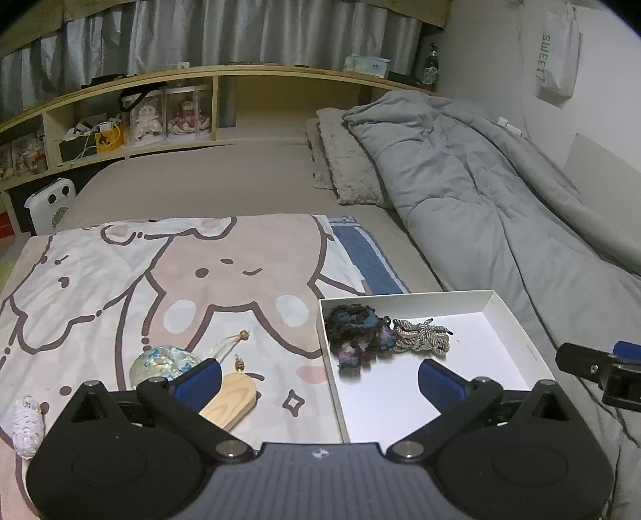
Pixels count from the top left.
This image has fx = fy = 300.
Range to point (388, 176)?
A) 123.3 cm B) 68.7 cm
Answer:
B
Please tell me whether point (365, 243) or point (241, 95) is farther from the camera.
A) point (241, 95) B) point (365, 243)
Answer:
A
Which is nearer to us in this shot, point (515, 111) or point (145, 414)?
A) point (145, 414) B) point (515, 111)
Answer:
A
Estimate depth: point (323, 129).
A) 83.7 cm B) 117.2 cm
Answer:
A
